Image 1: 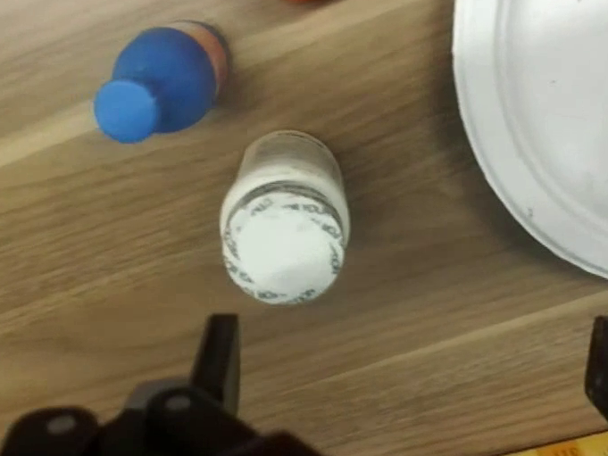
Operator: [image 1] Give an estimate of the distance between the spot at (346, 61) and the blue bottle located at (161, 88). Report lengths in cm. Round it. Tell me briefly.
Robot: Best guess: 11 cm.
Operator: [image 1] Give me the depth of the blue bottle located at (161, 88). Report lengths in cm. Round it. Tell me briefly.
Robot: Close to 18 cm.
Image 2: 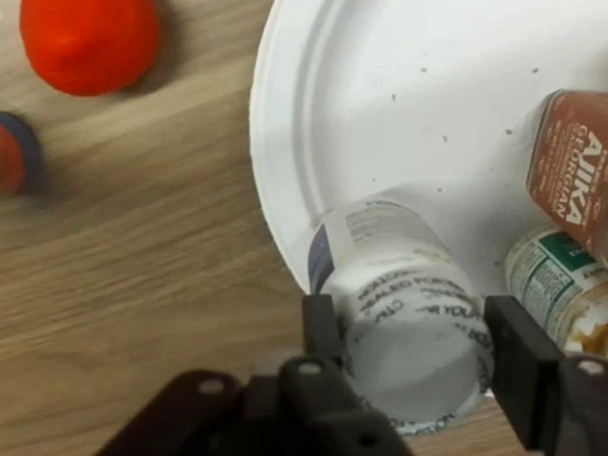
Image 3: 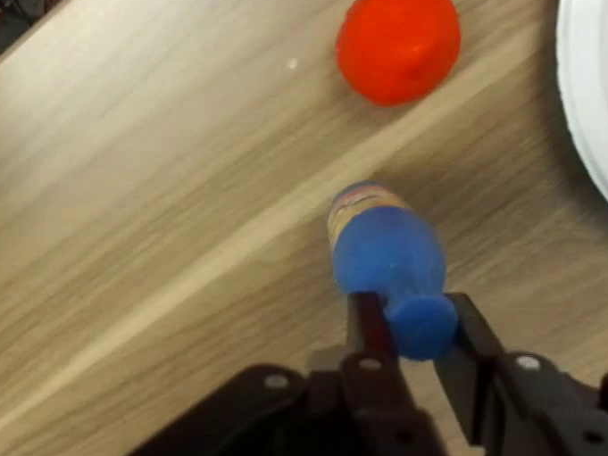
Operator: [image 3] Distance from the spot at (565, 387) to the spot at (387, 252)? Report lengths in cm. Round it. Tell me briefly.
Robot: ~6 cm
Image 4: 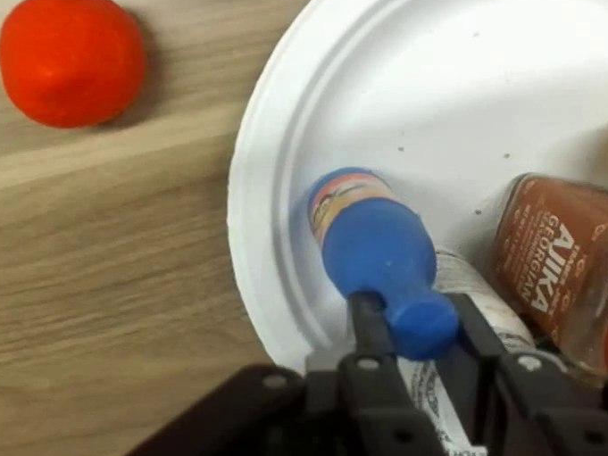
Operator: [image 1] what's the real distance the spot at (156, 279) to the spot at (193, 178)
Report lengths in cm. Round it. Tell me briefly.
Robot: 5 cm or so.
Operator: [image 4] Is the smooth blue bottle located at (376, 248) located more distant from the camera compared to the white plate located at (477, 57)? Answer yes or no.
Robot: No
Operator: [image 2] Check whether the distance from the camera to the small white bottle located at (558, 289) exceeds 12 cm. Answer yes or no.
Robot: Yes
